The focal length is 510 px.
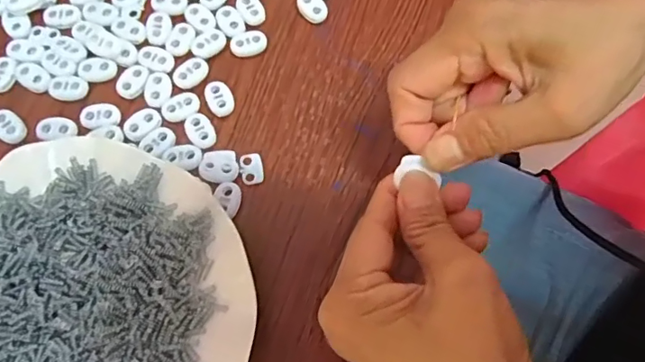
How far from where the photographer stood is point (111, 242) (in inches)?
10.64

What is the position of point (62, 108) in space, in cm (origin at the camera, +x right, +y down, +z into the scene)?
(-15.4, -4.3, 31.4)

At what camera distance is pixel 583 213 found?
42.9 centimetres

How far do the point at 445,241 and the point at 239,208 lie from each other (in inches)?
5.16

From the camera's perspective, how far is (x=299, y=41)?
1.087 feet

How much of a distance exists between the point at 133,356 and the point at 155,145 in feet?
0.387

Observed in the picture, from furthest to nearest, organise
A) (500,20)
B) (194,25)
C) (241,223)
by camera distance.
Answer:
(194,25), (241,223), (500,20)

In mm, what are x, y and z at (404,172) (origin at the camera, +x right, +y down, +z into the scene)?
(37, -4, 229)

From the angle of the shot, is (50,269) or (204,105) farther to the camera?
(204,105)

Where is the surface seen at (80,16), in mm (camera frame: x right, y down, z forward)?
(-151, -103, 334)

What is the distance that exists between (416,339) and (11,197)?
0.740 ft

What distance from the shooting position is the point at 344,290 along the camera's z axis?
0.203 metres

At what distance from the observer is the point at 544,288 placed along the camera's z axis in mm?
389

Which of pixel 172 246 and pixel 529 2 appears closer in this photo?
pixel 529 2

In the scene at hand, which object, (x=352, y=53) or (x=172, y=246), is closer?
(x=172, y=246)

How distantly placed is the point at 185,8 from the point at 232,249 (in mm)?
165

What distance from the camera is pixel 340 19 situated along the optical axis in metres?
0.335

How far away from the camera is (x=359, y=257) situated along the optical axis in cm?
21.2

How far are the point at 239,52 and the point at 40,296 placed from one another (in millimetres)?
175

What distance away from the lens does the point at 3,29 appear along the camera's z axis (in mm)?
333

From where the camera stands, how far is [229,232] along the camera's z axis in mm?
270

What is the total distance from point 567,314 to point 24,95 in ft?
1.342

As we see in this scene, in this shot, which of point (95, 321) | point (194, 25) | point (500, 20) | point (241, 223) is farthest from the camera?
point (194, 25)
